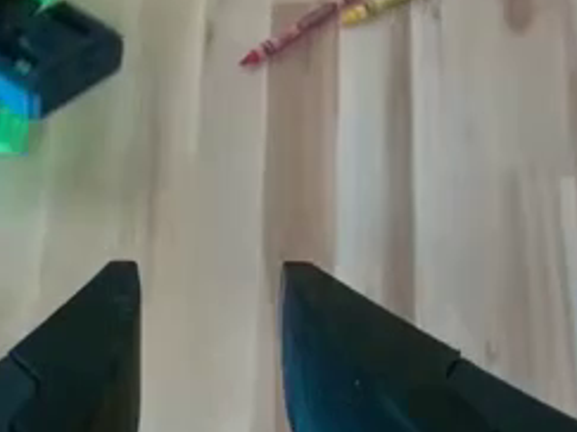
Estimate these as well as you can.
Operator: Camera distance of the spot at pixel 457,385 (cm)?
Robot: 7.4 cm
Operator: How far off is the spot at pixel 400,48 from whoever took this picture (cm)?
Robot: 49.8 cm
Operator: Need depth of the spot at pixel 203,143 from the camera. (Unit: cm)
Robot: 48.3 cm
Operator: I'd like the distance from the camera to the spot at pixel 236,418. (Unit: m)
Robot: 0.435 m
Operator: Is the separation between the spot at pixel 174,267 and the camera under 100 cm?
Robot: Yes
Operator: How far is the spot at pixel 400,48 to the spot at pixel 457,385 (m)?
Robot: 0.444 m
